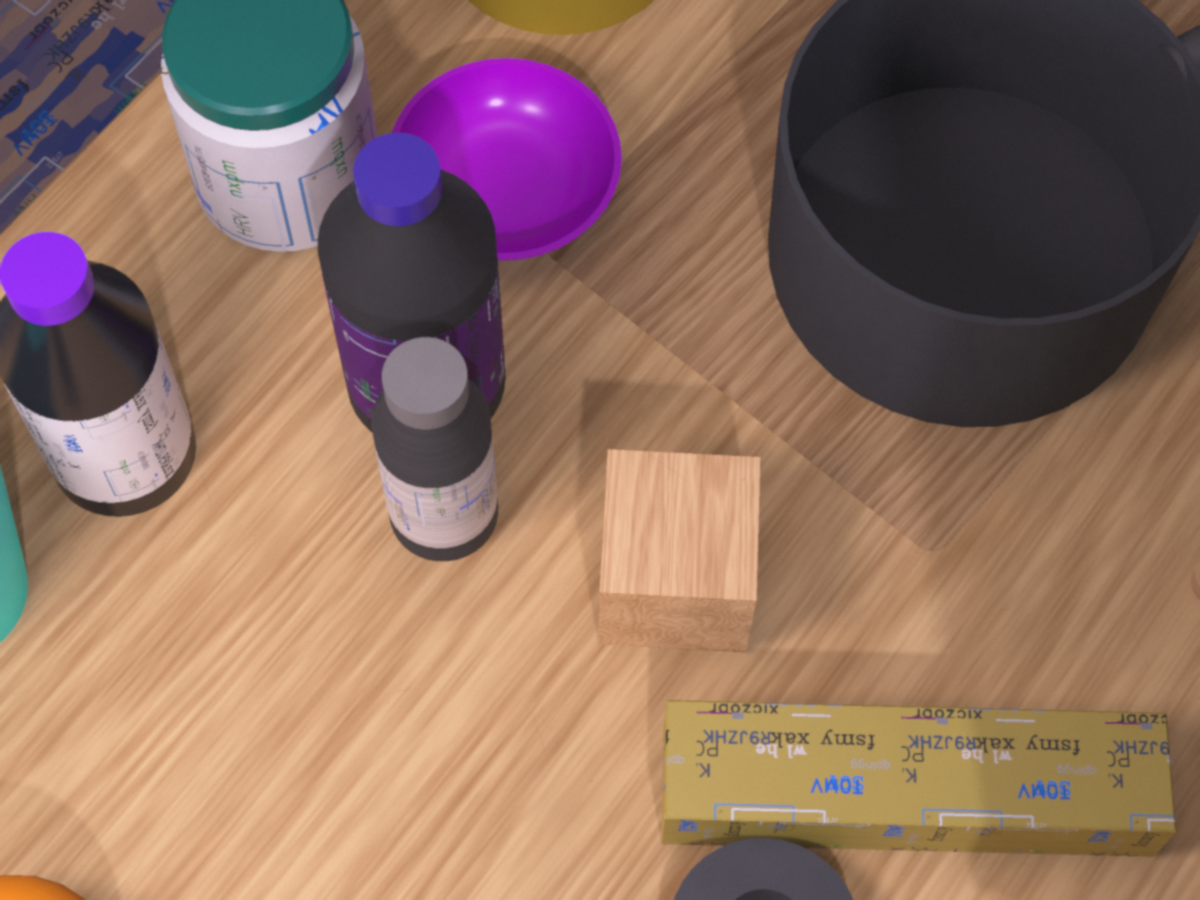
real distance the pot at (983, 198) to the bowl at (522, 148) (cm) ... 20
the pot at (983, 198) compared to the bottle at (410, 268), nearer ... bottle
range the spot at (292, 69) to the bottle at (410, 268) (cm) ... 11
